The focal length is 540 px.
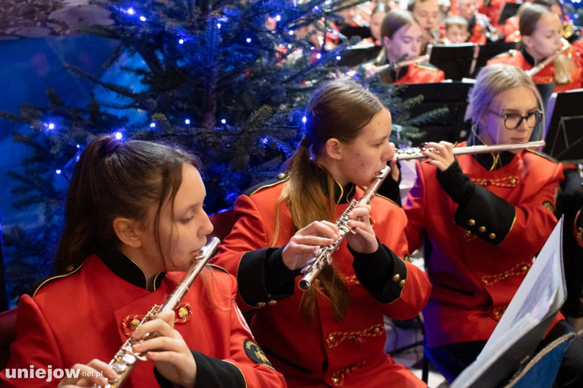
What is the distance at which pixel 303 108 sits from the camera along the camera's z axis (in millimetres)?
2160

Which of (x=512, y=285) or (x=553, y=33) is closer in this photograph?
(x=512, y=285)

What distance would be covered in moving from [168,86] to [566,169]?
179 cm

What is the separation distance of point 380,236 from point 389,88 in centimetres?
89

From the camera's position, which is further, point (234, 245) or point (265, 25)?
point (265, 25)

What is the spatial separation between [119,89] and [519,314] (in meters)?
1.63

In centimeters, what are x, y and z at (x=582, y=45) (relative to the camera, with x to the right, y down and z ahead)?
(289, -147, 531)

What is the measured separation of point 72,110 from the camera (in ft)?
6.75

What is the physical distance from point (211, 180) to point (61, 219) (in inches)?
23.4

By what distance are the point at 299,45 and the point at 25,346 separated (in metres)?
1.56

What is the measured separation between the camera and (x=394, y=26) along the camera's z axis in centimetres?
432

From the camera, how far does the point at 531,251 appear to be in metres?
2.03

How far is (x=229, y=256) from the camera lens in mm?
1595

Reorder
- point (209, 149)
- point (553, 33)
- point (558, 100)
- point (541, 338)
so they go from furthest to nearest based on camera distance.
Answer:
point (553, 33)
point (558, 100)
point (209, 149)
point (541, 338)

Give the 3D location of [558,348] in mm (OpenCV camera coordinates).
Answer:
(506, 293, 1017)

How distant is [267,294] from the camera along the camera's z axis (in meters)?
1.51

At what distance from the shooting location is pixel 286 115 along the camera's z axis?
209 cm

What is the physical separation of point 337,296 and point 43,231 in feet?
4.76

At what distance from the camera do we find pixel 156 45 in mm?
2143

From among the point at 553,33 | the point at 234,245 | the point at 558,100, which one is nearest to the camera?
the point at 234,245

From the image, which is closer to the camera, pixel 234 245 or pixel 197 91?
pixel 234 245

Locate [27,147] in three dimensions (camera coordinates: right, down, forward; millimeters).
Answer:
(-1242, -218, 2521)

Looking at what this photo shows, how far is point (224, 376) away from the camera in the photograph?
1.18 meters
